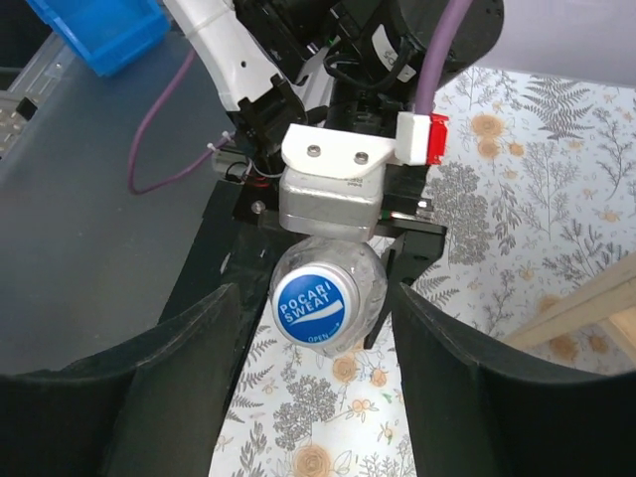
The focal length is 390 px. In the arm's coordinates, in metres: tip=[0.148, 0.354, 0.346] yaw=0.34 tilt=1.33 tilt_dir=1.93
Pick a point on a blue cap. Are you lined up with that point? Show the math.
Blue cap: at (314, 300)
Spot straight below the gripper: (314, 293)
Error right in the picture: about 0.001 m
Error up in the picture: about -0.006 m
Picture right, in the arm's axes = (cos(yaw), sin(yaw)) = (cos(0.34), sin(0.34)) = (0.943, 0.333)
Picture up, in the arm's axes = (-sin(yaw), cos(yaw)) = (-0.333, 0.943)
Move = error right * picture right + error up * picture up = 0.001 * (0.943, 0.333) + (-0.006) * (-0.333, 0.943) = (0.003, -0.005) m
Goal = tip + move = (0.148, 0.354) + (0.003, -0.005) = (0.151, 0.349) m
Distance to move = sqrt(0.003^2 + (-0.005)^2) = 0.006 m
Lined up (within 0.02 m)? 0.006 < 0.02, so yes
